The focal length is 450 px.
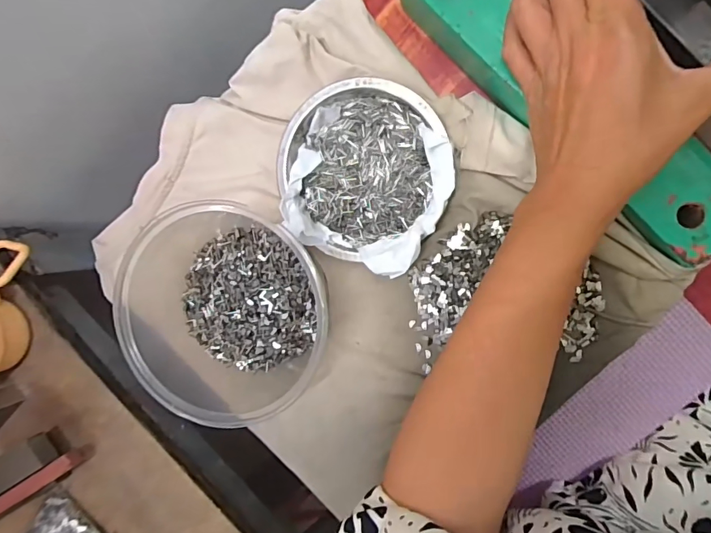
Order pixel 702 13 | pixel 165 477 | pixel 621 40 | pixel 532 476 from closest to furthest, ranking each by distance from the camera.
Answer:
pixel 621 40, pixel 702 13, pixel 532 476, pixel 165 477

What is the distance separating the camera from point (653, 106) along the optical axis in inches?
7.44

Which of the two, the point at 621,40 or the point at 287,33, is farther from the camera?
the point at 287,33

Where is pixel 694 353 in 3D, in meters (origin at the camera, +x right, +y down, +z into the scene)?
(0.236, 0.060, 0.292)

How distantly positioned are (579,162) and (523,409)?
0.133 m

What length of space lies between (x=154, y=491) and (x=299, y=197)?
25.1cm

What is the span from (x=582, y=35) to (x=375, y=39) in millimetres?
160

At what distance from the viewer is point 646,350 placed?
11.76 inches

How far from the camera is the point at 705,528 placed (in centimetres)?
22.5

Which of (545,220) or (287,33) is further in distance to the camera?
(287,33)

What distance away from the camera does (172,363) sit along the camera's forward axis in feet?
1.062

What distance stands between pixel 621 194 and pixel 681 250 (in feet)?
0.268

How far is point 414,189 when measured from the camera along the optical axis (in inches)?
12.62

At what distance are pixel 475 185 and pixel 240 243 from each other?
173 millimetres

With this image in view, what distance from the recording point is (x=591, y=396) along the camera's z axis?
310 millimetres

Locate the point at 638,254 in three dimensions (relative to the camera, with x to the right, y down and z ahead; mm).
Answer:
(179, -8, 269)

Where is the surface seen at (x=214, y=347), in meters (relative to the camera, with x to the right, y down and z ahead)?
(-0.104, 0.060, 0.341)

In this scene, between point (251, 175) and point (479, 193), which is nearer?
point (479, 193)

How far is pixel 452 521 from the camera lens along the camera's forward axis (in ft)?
0.733

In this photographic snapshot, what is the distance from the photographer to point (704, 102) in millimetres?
189

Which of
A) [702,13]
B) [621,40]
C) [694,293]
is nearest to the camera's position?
[621,40]

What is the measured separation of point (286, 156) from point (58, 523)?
1.077ft

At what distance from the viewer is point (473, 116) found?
0.295 meters
